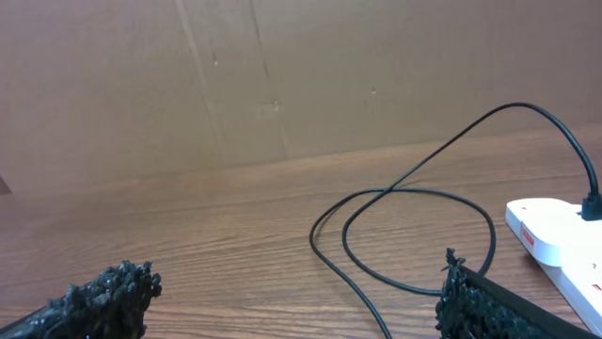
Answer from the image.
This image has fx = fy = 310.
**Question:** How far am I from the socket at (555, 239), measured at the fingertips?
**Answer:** Around 27.0 centimetres to the socket at (555, 239).

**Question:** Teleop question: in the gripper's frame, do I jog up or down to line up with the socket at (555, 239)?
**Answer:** For pointing at the socket at (555, 239), the required vertical shift in the gripper's frame is down.

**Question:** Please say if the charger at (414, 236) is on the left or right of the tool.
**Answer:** Pretty sure it's right.

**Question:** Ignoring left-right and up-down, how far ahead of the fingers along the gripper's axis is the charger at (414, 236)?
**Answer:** Close to 22.8 centimetres.

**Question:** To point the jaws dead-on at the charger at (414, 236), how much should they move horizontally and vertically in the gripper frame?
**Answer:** Move the gripper 13.8 centimetres to the right and 15.6 centimetres down.

